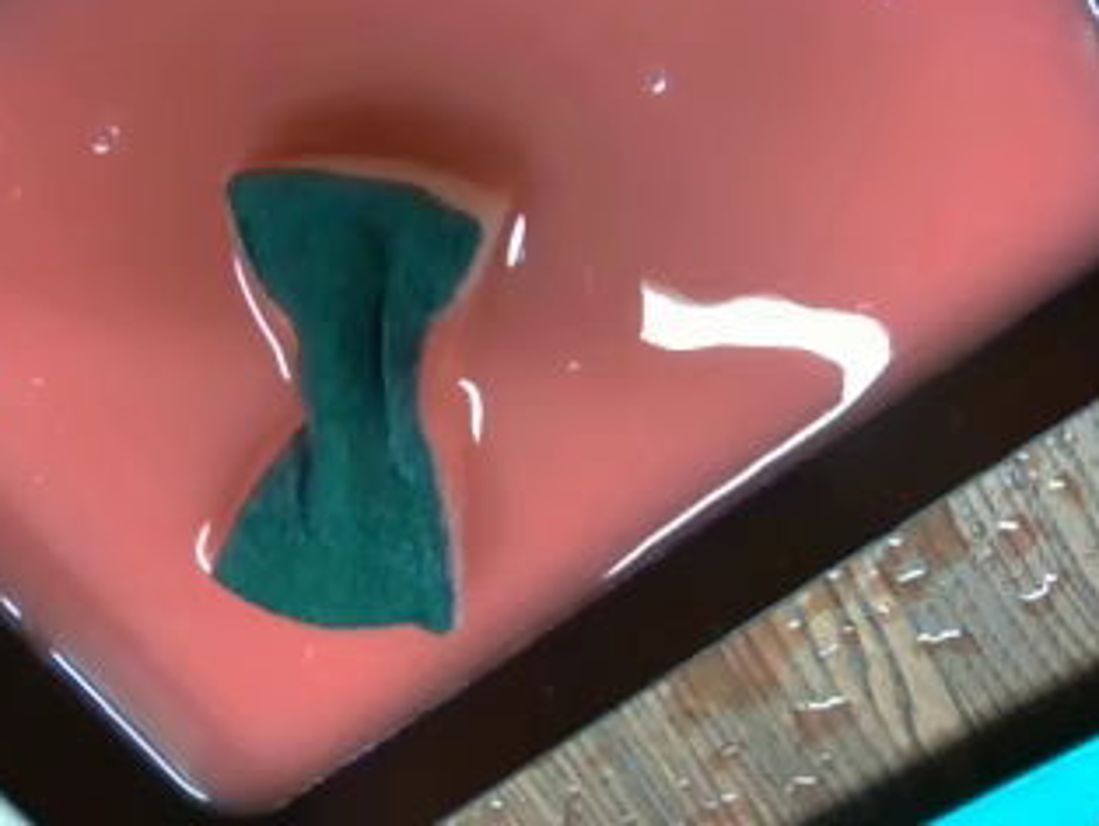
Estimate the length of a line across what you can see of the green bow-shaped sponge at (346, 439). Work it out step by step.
Real size: about 8.9 cm
Opposite edges: (339, 628), (356, 177)
Size in pixels = sqrt((356 - 339)^2 + (628 - 177)^2) = 451 px
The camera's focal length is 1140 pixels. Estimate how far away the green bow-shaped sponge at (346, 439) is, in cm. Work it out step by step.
Depth = focal length * real size / size in pixels = 1140 * 8.9 / 451 = 22.5 cm
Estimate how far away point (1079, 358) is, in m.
0.22
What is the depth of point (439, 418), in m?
0.24
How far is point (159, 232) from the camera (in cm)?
22.3
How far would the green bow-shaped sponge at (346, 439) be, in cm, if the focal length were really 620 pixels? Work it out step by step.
Depth = focal length * real size / size in pixels = 620 * 8.9 / 451 = 12.2 cm
